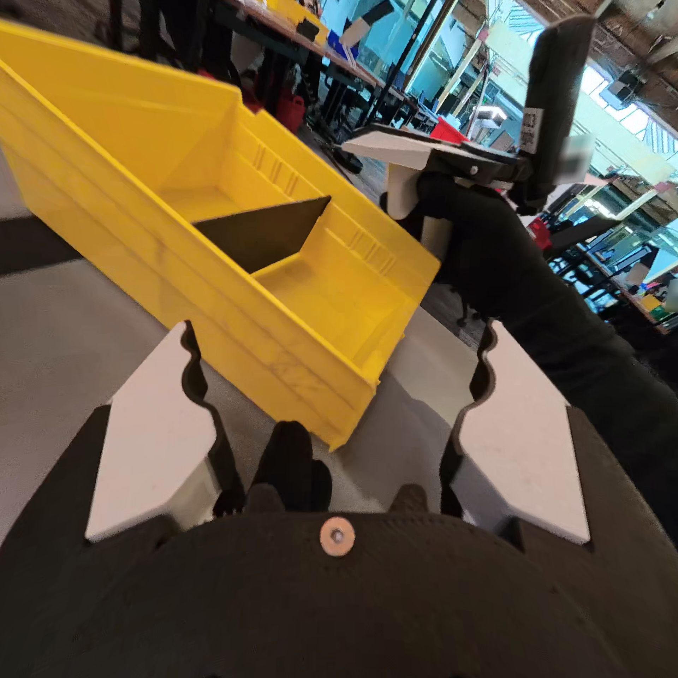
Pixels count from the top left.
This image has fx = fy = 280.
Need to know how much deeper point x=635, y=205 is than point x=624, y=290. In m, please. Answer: ~1.95 metres
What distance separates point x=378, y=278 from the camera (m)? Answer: ~0.32 metres
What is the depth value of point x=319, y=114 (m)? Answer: ~3.23 metres
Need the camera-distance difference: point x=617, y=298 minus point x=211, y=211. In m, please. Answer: ~3.06 metres
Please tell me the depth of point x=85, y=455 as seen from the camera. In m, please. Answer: ~0.07 metres
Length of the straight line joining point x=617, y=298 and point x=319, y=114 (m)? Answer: ~4.09 metres
